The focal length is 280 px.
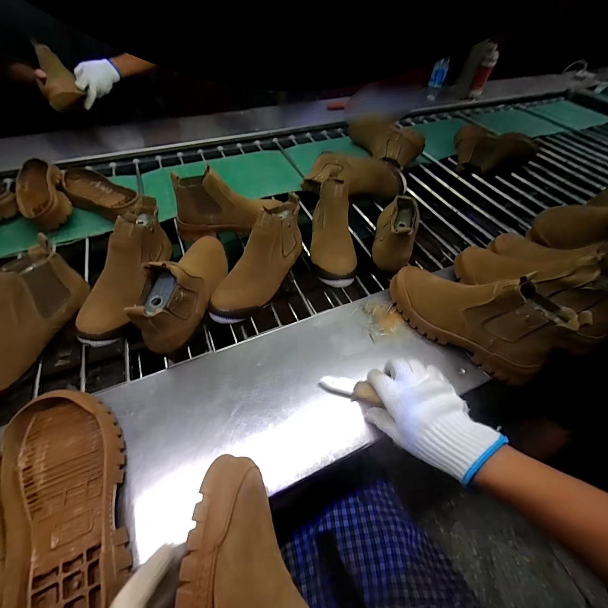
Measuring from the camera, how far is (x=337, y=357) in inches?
19.64

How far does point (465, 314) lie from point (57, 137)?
1.564 m

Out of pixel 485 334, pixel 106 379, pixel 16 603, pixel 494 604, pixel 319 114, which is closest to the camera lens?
pixel 16 603

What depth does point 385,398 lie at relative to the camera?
1.267 ft

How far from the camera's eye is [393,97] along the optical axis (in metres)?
1.769

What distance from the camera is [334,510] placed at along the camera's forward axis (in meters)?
0.493

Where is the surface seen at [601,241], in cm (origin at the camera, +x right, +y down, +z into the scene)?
(50.8, -10.7, 48.7)

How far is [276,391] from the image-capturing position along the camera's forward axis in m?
0.454

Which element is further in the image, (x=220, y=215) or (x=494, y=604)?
(x=494, y=604)

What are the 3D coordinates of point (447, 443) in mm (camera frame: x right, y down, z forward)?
(161, 158, 321)

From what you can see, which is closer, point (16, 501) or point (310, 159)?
point (16, 501)

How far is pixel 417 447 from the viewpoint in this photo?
1.120 feet

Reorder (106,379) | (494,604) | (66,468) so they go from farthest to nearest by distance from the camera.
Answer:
(494,604)
(106,379)
(66,468)

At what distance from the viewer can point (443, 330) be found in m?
0.504

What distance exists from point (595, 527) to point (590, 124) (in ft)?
5.906

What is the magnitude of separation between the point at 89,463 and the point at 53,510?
2.10 inches

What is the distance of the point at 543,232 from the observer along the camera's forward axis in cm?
61.1

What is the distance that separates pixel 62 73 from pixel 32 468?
3.935 feet

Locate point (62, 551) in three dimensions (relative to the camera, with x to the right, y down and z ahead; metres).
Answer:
(-0.265, 0.271, 0.312)

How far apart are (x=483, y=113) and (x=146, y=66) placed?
149.9 centimetres

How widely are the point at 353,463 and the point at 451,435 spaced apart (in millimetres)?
297

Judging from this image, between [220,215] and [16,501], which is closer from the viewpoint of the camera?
[16,501]

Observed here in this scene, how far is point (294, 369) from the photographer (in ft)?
1.584
